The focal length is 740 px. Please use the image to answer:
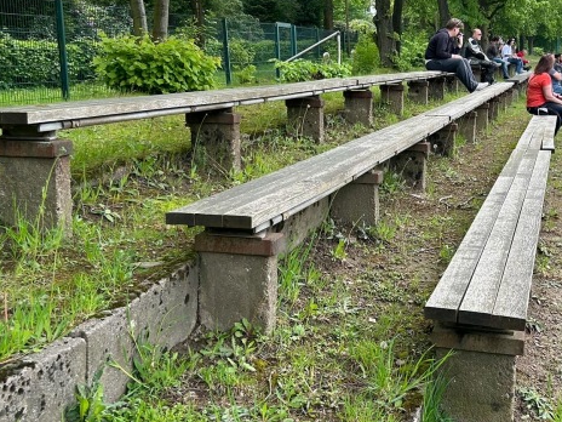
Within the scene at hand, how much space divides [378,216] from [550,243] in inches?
60.6

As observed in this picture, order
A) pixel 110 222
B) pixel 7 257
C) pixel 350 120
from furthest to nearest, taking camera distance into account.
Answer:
pixel 350 120 → pixel 110 222 → pixel 7 257

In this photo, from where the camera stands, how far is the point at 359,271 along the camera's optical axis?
4.22 m

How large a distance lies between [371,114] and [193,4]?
52.0ft

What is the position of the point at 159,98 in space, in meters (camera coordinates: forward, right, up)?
(4.51, -0.75, 0.69)

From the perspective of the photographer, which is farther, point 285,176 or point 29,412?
point 285,176

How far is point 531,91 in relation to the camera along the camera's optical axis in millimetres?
11330

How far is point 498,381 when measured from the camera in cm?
284

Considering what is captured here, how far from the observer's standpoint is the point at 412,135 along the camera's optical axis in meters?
5.87

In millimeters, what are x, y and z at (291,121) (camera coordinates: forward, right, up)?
(7046, 97, 849)

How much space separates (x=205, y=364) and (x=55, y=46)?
8.60 metres

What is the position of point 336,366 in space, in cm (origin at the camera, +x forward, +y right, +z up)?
(303, 23, -64)

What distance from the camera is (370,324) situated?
11.4 feet

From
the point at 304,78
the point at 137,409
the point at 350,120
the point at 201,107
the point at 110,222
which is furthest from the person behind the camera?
the point at 304,78

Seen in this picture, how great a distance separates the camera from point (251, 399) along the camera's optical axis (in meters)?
2.77

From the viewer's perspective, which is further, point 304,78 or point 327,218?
point 304,78

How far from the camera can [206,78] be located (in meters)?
8.54

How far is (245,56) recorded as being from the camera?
51.3 ft

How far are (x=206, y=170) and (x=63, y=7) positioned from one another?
6.91m

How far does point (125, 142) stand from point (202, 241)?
2162 mm

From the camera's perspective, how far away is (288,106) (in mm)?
7027

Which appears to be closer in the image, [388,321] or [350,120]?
[388,321]

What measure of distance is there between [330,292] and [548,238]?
8.74ft
